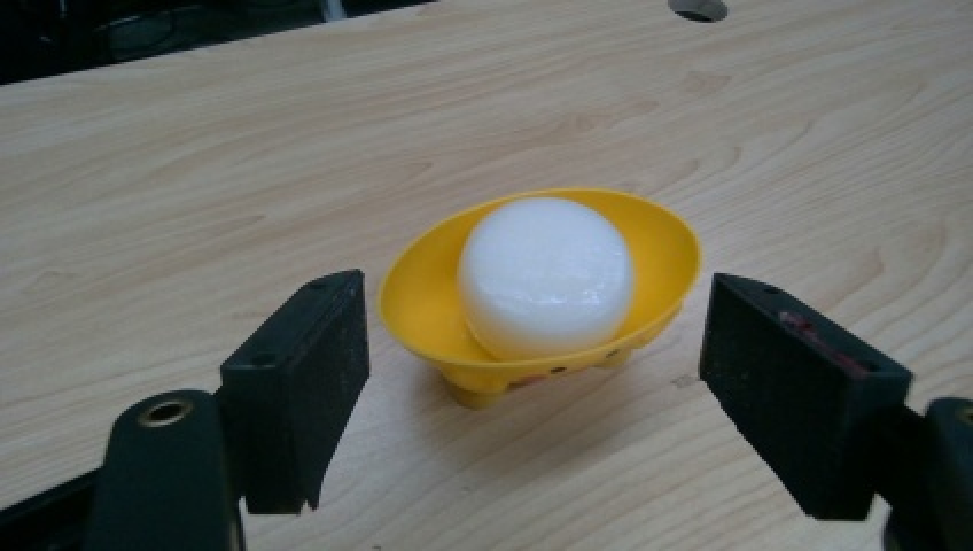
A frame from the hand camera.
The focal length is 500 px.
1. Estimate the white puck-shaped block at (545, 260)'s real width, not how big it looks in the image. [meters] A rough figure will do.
0.06 meters
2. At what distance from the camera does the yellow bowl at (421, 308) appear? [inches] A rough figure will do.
8 inches
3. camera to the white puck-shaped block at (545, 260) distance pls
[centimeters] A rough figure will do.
18 centimeters
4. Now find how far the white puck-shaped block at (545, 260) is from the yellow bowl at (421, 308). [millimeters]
53 millimeters
